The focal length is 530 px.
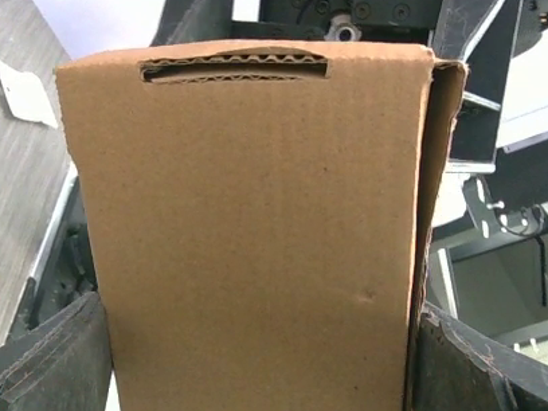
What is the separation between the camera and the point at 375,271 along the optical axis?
0.120 metres

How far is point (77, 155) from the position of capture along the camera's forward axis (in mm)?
120

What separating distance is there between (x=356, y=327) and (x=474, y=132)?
0.343 ft

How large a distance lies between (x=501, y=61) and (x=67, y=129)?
151 millimetres

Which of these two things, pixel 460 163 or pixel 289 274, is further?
pixel 460 163

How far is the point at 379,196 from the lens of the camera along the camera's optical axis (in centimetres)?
11.4

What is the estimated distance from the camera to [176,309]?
0.419ft

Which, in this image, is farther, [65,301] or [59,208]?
[59,208]

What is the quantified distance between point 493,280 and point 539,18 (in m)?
4.931

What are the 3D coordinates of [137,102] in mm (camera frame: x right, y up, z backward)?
(-29, 22, -115)

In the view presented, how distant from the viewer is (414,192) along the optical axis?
11.4 centimetres

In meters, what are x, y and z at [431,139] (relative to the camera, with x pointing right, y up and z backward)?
(0.034, 0.014, -0.116)

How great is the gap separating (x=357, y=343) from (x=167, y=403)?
0.053m

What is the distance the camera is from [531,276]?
4.652 m

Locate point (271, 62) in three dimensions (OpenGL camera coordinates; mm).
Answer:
(0, 30, -112)

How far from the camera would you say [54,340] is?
0.103 metres

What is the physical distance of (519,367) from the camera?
8.8 centimetres

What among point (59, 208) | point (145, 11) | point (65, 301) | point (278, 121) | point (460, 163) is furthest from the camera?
point (145, 11)

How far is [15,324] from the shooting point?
1.199ft

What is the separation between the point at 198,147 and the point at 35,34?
52.0 centimetres

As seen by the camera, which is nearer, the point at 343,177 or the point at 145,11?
the point at 343,177

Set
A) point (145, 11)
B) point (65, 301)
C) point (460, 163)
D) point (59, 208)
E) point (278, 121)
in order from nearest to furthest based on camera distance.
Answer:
point (278, 121)
point (460, 163)
point (65, 301)
point (59, 208)
point (145, 11)

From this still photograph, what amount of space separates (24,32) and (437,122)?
20.73 inches
